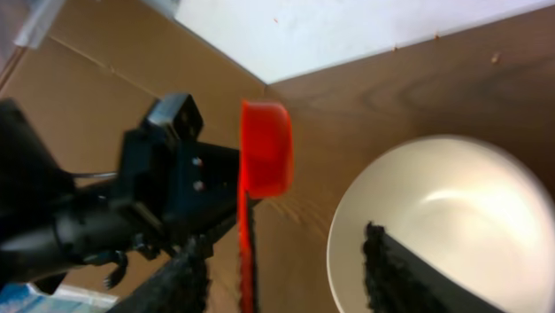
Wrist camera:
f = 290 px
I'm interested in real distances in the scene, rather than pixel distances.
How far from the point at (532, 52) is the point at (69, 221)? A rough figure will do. 46 cm or so.
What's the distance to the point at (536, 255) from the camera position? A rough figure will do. 20 cm from the camera.
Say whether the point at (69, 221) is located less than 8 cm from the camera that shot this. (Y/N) N
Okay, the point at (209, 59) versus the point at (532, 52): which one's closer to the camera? It's the point at (532, 52).
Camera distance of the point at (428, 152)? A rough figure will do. The point at (428, 152) sits about 24 cm away.
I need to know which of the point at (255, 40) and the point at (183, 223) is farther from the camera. I think the point at (255, 40).
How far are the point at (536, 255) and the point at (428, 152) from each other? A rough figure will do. Just about 10 cm.
